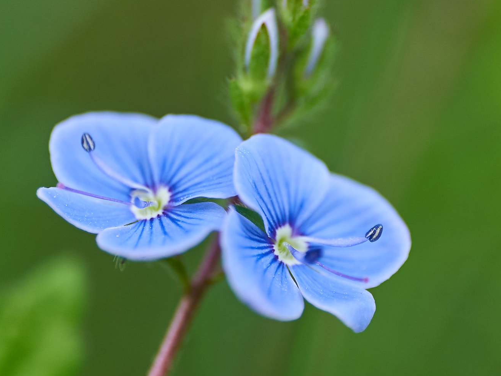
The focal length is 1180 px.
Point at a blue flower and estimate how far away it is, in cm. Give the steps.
Pixel: (141, 179)
Endpoints: (41, 187), (233, 183)
Size in pixels = √((233 - 41)² + (187 - 183)²) = 192 px
True size ≈ 1.1 cm
Distance from the camera = focal length · true size / size in pixels = 1180 · 1.1 / 192 = 6.8 cm
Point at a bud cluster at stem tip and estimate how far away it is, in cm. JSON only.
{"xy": [287, 5], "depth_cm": 6.6}
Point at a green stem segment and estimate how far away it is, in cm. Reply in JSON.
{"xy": [156, 375], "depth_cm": 6.0}
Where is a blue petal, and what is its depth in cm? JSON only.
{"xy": [163, 233], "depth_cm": 6.3}
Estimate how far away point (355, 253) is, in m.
0.067
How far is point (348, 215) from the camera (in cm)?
6.7
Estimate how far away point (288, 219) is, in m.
0.068
